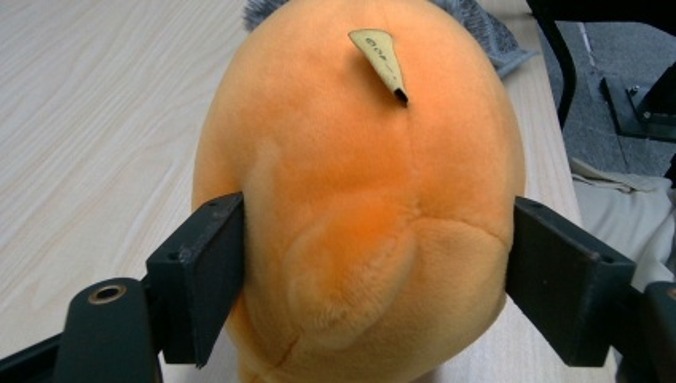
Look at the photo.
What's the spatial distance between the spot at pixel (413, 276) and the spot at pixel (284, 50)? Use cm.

Somewhere around 6.0cm.

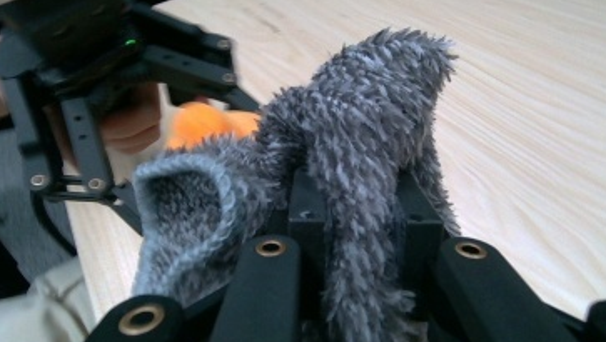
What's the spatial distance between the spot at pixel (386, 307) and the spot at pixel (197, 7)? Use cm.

Somewhere around 52.2cm.

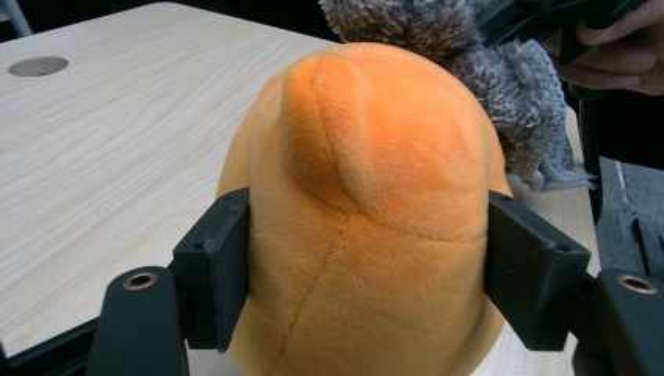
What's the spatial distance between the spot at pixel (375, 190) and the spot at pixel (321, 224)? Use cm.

Somewhere around 1.4cm.

